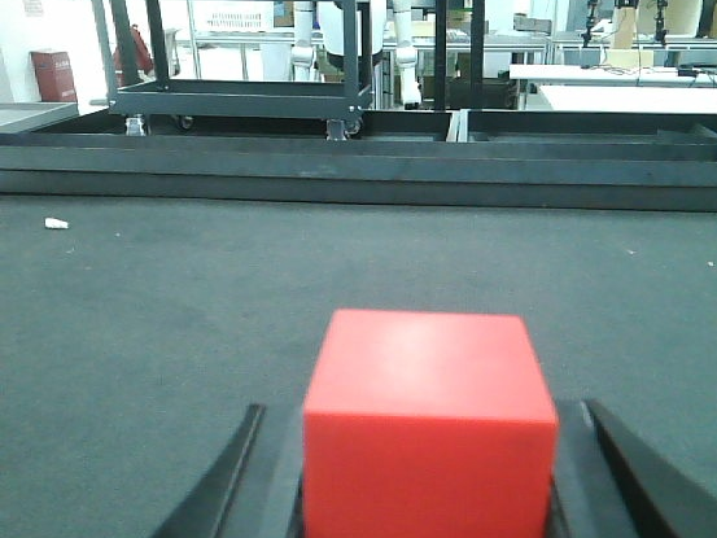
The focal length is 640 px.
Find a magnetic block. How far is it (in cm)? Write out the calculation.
Position in the image: (431, 420)
Endpoints: (305, 456), (552, 456)
Size in the image = 552 - 305 = 247 px
Physical size ≈ 3.2 cm
Distance = focal length × physical size / size in the image = 640 × 3.2 / 247 = 8.3 cm
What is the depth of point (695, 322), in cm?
64.6
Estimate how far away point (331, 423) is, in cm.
8.1
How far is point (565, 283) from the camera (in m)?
0.730
